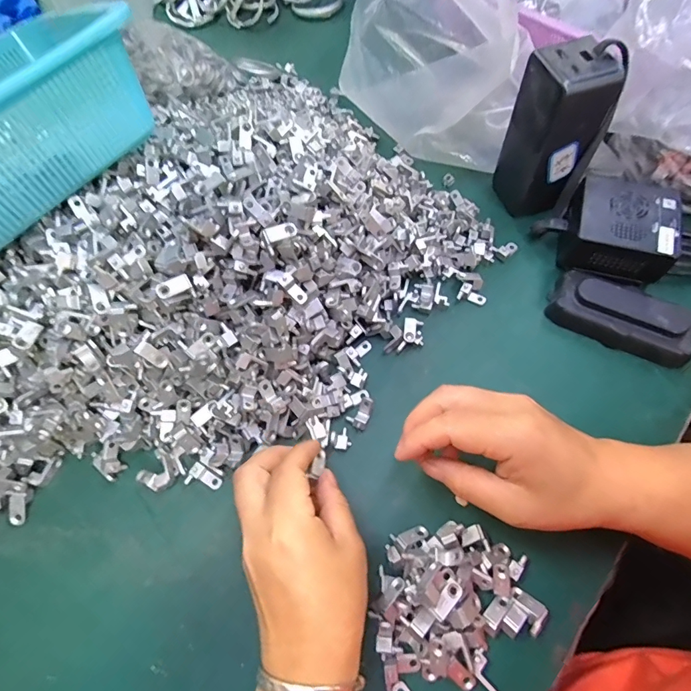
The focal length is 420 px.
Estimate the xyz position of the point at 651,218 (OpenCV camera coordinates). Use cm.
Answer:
(24.4, -10.2, 32.4)

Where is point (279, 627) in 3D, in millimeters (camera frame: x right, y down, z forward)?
(-33, 143, 213)

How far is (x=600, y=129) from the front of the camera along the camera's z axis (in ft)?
1.085

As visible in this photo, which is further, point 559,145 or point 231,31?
point 231,31

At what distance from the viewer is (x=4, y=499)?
30.7 centimetres

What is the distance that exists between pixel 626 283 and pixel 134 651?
45.7 centimetres

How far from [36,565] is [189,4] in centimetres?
67.3

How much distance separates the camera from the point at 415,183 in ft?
1.308

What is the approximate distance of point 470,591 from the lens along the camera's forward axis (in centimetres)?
26.2

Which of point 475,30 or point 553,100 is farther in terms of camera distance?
point 475,30

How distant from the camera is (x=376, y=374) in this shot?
33.8 centimetres

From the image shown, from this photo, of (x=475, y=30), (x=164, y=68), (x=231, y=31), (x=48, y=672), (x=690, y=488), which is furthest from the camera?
(x=231, y=31)

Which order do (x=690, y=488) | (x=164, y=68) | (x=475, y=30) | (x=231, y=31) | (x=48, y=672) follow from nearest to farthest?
(x=690, y=488) → (x=48, y=672) → (x=475, y=30) → (x=164, y=68) → (x=231, y=31)

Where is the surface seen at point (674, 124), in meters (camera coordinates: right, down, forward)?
(0.267, -0.179, 0.328)

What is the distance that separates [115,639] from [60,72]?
365mm

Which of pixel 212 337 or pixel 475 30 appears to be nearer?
pixel 212 337

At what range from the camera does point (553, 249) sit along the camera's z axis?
1.240 ft

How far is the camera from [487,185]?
41.7 cm

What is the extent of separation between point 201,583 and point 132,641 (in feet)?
0.178

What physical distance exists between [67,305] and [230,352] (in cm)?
11.0

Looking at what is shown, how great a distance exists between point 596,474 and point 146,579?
29.8 cm

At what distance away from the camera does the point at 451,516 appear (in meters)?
0.290

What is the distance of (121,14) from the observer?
26.1 centimetres
